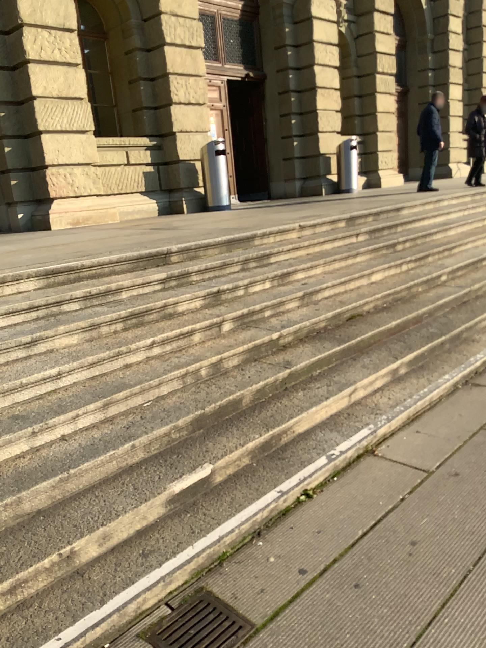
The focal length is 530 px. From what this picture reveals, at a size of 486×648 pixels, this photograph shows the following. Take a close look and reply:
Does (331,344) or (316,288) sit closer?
(331,344)

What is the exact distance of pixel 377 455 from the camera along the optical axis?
9.98 ft

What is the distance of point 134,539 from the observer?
2.30m

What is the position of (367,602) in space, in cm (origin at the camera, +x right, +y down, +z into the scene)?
(47, 107, 201)

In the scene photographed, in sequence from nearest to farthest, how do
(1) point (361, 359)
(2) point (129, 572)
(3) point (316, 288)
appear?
(2) point (129, 572) → (1) point (361, 359) → (3) point (316, 288)

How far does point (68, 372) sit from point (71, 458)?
647 mm

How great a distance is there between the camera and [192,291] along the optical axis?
13.9 feet

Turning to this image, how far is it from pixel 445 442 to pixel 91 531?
205cm

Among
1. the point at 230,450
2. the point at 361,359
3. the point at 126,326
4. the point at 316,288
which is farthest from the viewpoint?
the point at 316,288

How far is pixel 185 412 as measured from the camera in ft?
9.80

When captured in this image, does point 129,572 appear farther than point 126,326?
No

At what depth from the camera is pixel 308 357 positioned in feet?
12.2

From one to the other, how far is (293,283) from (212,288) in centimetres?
84

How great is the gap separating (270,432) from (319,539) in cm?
71

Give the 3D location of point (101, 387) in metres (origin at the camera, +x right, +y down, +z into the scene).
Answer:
(-0.79, 0.40, 3.01)

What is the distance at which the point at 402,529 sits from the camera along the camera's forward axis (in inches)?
94.6

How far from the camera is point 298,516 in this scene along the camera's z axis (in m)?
2.55

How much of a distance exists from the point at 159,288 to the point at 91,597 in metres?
2.50

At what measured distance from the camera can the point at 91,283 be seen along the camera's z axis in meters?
3.97

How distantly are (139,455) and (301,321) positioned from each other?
1.88 meters

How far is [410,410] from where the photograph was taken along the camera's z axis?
336 centimetres

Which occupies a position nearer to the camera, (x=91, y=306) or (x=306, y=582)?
(x=306, y=582)

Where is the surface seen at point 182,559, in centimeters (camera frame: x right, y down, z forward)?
(-24, 99, 217)
